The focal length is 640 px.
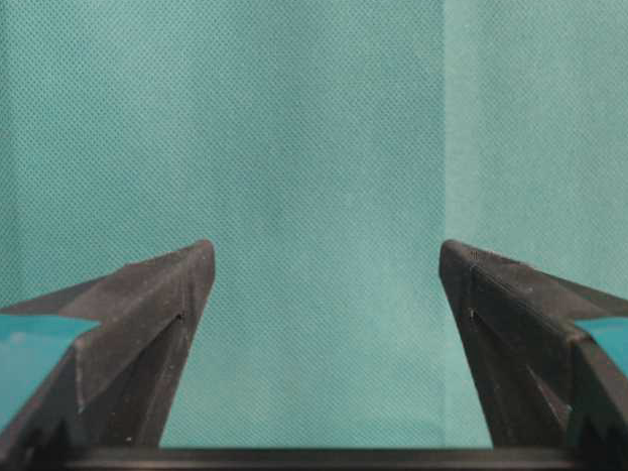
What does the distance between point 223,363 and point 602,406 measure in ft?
0.510

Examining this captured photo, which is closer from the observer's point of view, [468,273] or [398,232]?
[468,273]

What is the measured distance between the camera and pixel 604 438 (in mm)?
86

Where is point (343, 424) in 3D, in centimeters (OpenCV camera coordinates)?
(1.0, 6.7, 22.9)

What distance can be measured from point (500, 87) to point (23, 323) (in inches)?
6.82

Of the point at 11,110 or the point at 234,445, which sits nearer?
the point at 11,110

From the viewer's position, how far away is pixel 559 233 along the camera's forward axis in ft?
0.741

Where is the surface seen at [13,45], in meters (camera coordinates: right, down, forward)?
(-0.098, -0.062, 0.206)

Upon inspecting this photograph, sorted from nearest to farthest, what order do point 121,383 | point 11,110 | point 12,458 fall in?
point 12,458 < point 121,383 < point 11,110

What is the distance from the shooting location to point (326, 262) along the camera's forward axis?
222mm

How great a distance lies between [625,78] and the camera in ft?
0.724

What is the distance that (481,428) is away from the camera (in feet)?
0.765

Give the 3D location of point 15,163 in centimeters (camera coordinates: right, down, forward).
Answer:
(-9.9, -2.4, 21.0)

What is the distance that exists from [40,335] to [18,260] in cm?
13.0

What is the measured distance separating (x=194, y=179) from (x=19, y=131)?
59mm

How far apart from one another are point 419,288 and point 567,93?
0.084m

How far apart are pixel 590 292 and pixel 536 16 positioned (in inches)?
5.27

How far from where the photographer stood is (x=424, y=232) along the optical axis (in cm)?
22.3

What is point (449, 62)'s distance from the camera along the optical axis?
21.6 cm

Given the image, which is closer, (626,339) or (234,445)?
(626,339)

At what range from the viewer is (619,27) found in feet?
0.716

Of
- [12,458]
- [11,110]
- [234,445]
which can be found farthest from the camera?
[234,445]

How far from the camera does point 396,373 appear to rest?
22.8 centimetres
